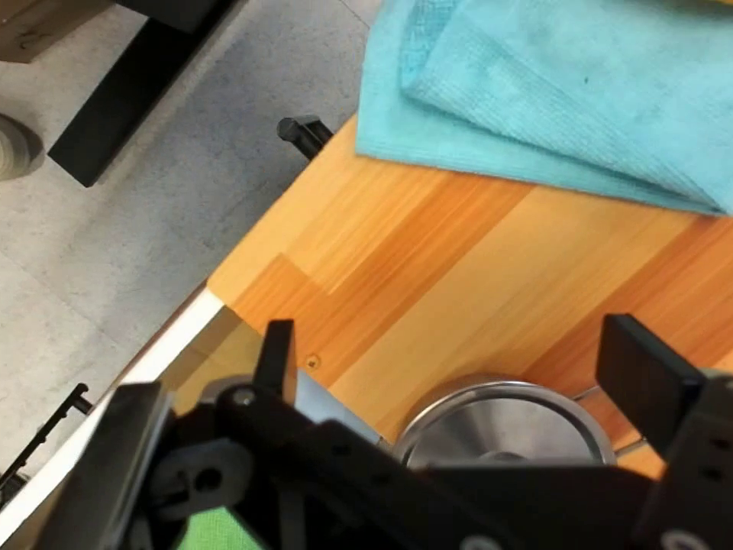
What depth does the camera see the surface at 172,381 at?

Roughly 35.9 cm.

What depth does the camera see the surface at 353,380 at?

Roughly 26.6 cm.

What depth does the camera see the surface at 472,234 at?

Roughly 24.6 cm.

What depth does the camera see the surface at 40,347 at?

Roughly 88.2 cm.

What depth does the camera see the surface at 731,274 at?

Roughly 24.8 cm.

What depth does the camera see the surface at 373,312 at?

Roughly 25.7 cm.

